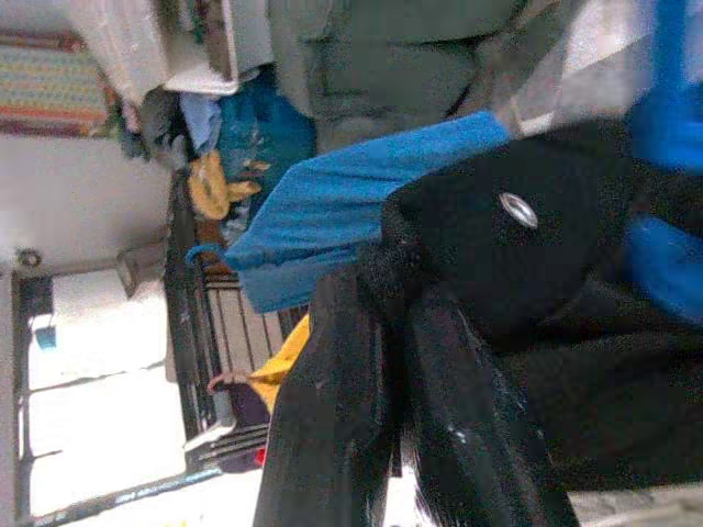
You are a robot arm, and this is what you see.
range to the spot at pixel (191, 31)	44.0 inches
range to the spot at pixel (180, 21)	43.2 inches
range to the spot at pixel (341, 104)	39.7 inches
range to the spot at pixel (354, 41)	34.9 inches
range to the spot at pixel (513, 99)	39.7 inches
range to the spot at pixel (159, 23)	40.2 inches
